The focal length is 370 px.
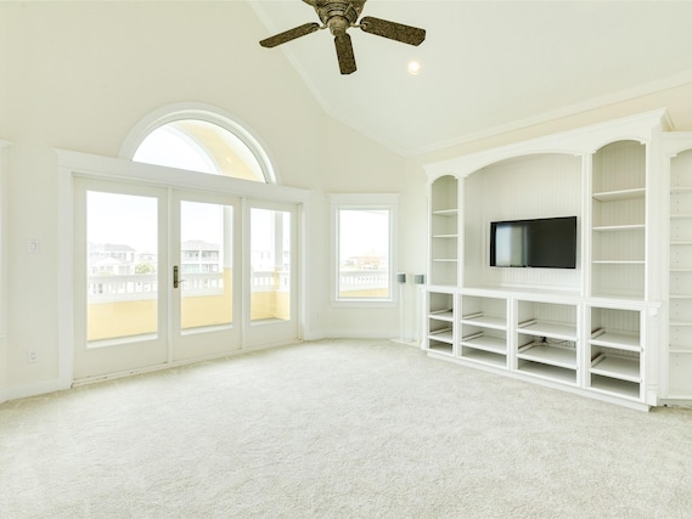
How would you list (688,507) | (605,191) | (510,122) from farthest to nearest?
(510,122), (605,191), (688,507)

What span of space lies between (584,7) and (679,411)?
3.52 meters

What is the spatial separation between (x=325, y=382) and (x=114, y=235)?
2.68m

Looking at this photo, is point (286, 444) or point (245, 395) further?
point (245, 395)

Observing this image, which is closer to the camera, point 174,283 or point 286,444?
point 286,444

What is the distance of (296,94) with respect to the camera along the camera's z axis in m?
5.40

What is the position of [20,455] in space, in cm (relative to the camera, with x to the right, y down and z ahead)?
(-208, 125, 244)

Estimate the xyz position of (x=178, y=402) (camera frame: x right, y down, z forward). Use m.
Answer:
(-1.45, 1.25, 3.27)

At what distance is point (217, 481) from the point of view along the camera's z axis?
211 centimetres

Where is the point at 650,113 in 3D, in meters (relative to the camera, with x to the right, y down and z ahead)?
(2.53, -1.21, 2.98)

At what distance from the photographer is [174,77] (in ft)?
13.9

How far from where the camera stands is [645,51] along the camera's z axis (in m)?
3.19

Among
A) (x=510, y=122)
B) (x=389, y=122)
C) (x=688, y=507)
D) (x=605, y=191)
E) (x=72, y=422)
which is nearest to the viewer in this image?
(x=688, y=507)

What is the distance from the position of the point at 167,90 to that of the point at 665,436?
5.55m

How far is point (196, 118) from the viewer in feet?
14.8

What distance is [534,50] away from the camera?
3.57 meters

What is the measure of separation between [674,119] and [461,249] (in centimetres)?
230

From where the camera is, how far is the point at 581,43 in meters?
3.34

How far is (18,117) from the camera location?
132 inches

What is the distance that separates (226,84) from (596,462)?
205 inches

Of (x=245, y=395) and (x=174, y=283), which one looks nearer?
(x=245, y=395)

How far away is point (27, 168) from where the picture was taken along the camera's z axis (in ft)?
11.1

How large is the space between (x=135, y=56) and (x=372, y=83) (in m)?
2.70
